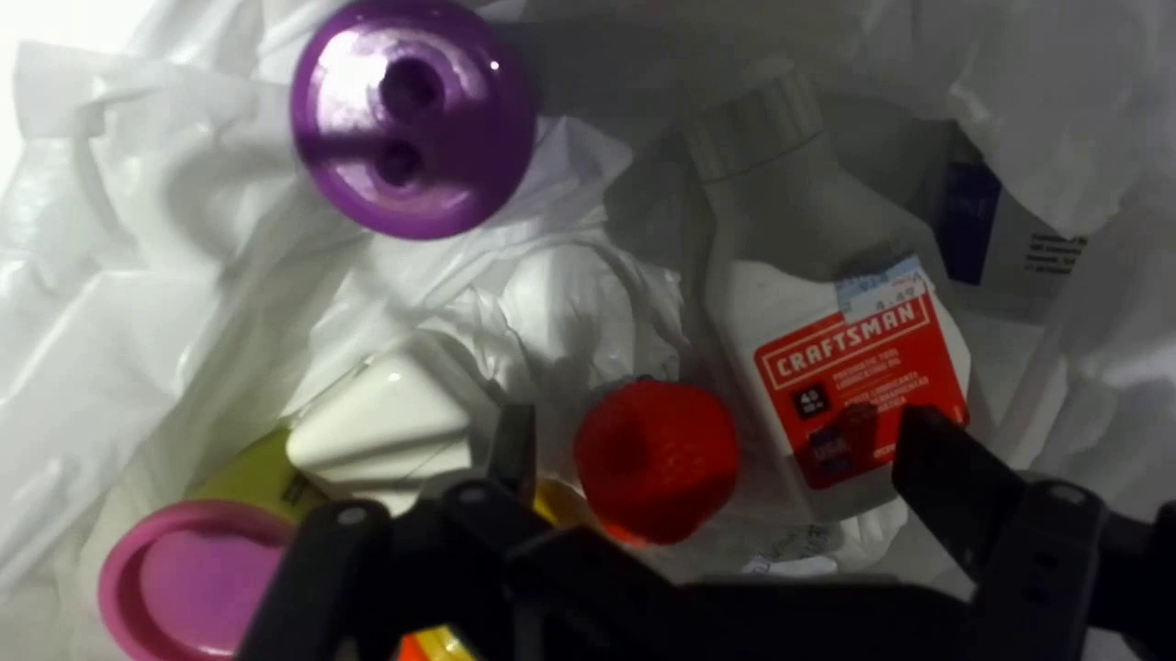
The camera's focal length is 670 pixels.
### How wide does the hand have to open to take the red strawberry plush toy? (in inches)
1.7 inches

### How far back from the lens is the pink-lidded cup? (in inches)
6.2 inches

### I want to know how far the white bottle is from the camera. (in inches)
6.3 inches

